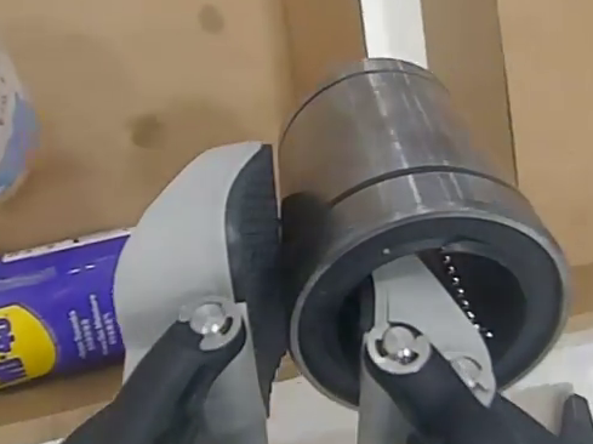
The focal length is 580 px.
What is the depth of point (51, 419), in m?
0.171
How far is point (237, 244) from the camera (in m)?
0.110
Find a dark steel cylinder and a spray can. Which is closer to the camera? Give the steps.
Dark steel cylinder: pixel (383, 175), depth ≈ 11.4 cm
Spray can: pixel (17, 317), depth ≈ 18.5 cm
Depths: 11.4 < 18.5
Answer: dark steel cylinder
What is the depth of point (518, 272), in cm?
11.2
